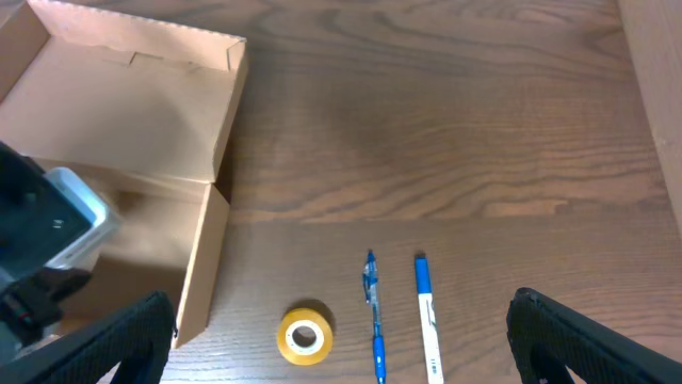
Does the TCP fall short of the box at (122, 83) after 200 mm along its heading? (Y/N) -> Y
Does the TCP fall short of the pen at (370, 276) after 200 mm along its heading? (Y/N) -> Y
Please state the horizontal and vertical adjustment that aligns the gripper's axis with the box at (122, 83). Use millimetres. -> left 206; up 28
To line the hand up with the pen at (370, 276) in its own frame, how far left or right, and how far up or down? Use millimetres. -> right 34; down 177
